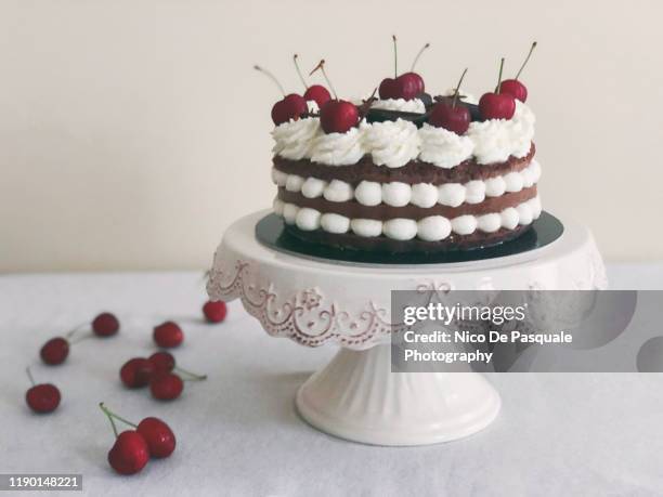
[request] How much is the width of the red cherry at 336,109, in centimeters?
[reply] About 2.2 cm, judging by the image.
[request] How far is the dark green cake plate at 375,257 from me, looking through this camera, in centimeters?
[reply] It's about 84.3 cm away.
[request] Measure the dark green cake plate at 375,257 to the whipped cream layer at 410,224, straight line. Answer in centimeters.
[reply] The distance is about 2.9 cm.
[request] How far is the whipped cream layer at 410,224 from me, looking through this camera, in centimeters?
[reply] Looks like 84.2 cm.
